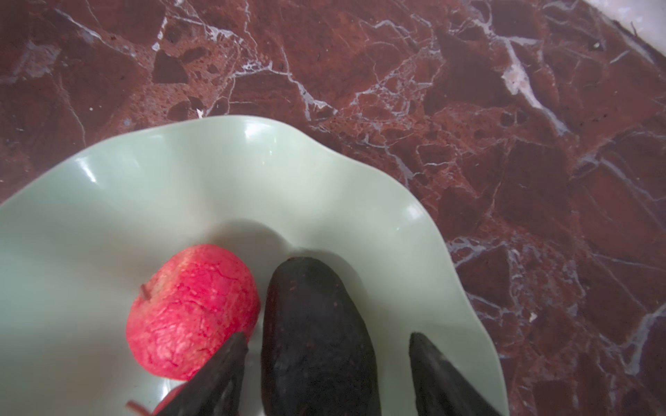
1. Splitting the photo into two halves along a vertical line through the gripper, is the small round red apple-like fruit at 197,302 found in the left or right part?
Left
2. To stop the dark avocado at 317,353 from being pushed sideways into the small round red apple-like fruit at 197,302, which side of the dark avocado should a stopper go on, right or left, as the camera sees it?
Left
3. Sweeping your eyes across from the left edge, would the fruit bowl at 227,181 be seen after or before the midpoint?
Before
